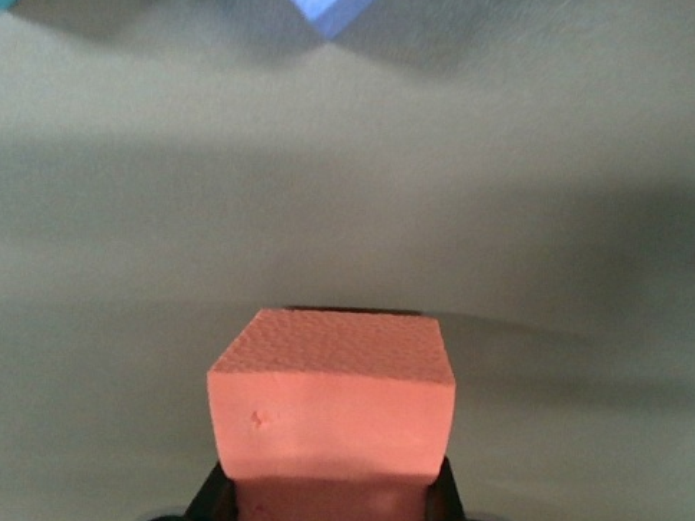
From where the picture was taken, the point at column 616, row 481 is about 0.215 m away.
From the viewpoint of this photo, the point at column 688, row 493 is 0.216 m away.
Straight-line distance, the point at column 688, row 493 to the point at column 88, row 269: 0.248 m.
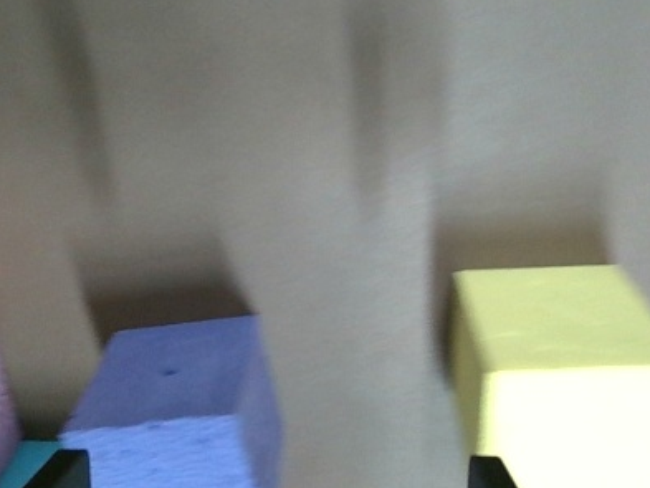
From where the picture was taken, the point at column 162, row 7 is about 0.204 m away.
From the viewpoint of this photo, the point at column 182, row 65 is 0.212 m away.
Straight-line distance, the point at column 624, row 219 to the point at column 554, row 144: 0.040 m.
